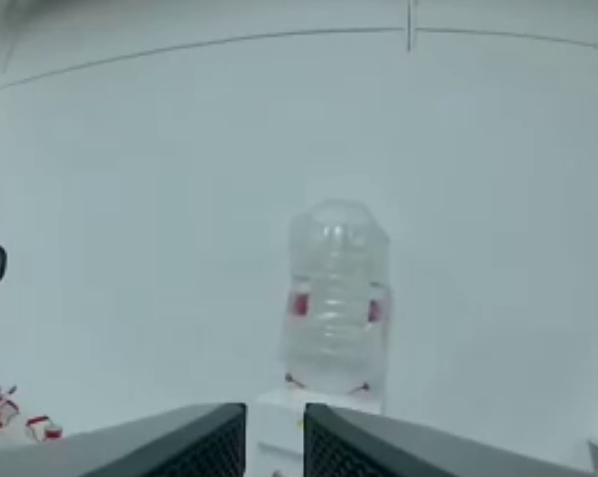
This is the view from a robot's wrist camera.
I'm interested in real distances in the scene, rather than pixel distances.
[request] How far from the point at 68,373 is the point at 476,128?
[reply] Just about 71.8 in.
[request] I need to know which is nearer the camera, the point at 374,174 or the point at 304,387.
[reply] Going with the point at 304,387.
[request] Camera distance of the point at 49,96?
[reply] Close to 62.3 in.
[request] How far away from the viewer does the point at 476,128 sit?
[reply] Estimated at 43.5 in.
